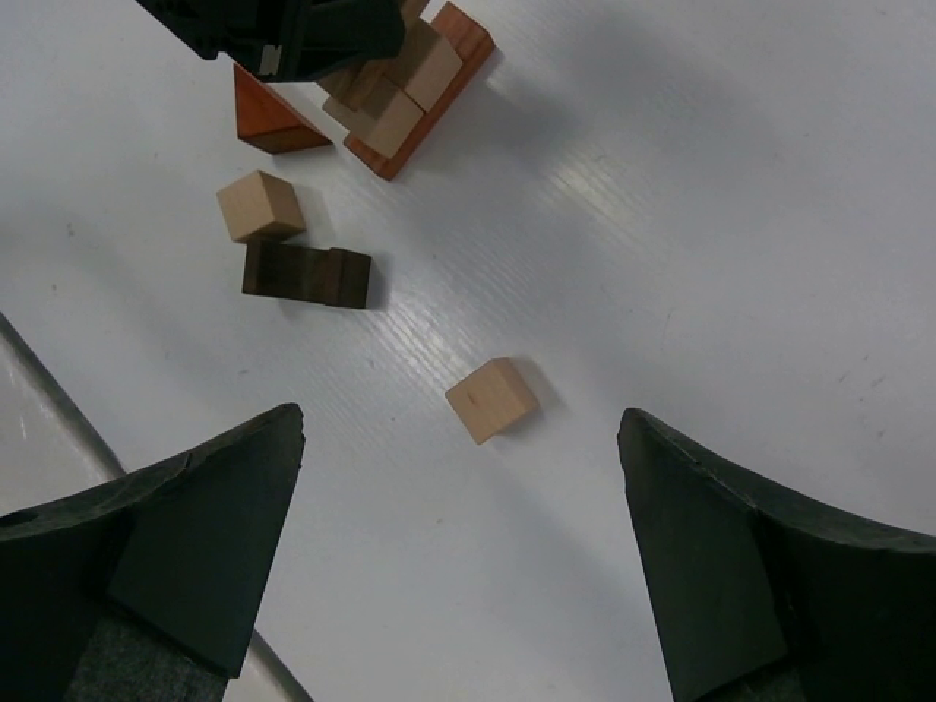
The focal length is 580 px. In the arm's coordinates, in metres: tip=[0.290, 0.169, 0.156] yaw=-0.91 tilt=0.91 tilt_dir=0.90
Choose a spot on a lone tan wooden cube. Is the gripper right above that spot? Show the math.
Lone tan wooden cube: at (493, 399)
Spot straight below the gripper: (556, 385)
Error right in the picture ~ -0.024 m
Error up in the picture ~ -0.005 m
Picture right, in the arm's axes = (cos(yaw), sin(yaw)) = (cos(-0.91), sin(-0.91)) = (0.614, -0.790)
Picture up, in the arm's axes = (-sin(yaw), cos(yaw)) = (0.790, 0.614)
Move = error right * picture right + error up * picture up = -0.024 * (0.614, -0.790) + (-0.005) * (0.790, 0.614) = (-0.019, 0.016) m
Goal = tip + move = (0.290, 0.169) + (-0.019, 0.016) = (0.271, 0.185) m
Length of the move = sqrt((-0.019)**2 + 0.016**2) = 0.025 m
Lined up (within 0.02 m)? 0.025 >= 0.02, so no
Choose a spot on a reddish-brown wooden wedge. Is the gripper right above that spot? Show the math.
Reddish-brown wooden wedge: at (272, 125)
Spot straight below the gripper: (556, 385)
Error right in the picture ~ -0.143 m
Error up in the picture ~ 0.134 m
Picture right, in the arm's axes = (cos(yaw), sin(yaw)) = (cos(-0.91), sin(-0.91)) = (0.614, -0.790)
Picture up, in the arm's axes = (-sin(yaw), cos(yaw)) = (0.790, 0.614)
Move = error right * picture right + error up * picture up = -0.143 * (0.614, -0.790) + 0.134 * (0.790, 0.614) = (0.018, 0.195) m
Goal = tip + move = (0.290, 0.169) + (0.018, 0.195) = (0.308, 0.364) m
Length of the move = sqrt(0.018**2 + 0.195**2) = 0.196 m
Lined up (within 0.02 m)? 0.196 >= 0.02, so no
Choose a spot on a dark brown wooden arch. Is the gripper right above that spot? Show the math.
Dark brown wooden arch: at (303, 274)
Spot straight below the gripper: (556, 385)
Error right in the picture ~ -0.135 m
Error up in the picture ~ 0.058 m
Picture right, in the arm's axes = (cos(yaw), sin(yaw)) = (cos(-0.91), sin(-0.91)) = (0.614, -0.790)
Picture up, in the arm's axes = (-sin(yaw), cos(yaw)) = (0.790, 0.614)
Move = error right * picture right + error up * picture up = -0.135 * (0.614, -0.790) + 0.058 * (0.790, 0.614) = (-0.037, 0.142) m
Goal = tip + move = (0.290, 0.169) + (-0.037, 0.142) = (0.253, 0.311) m
Length of the move = sqrt((-0.037)**2 + 0.142**2) = 0.147 m
Lined up (within 0.02 m)? 0.147 >= 0.02, so no
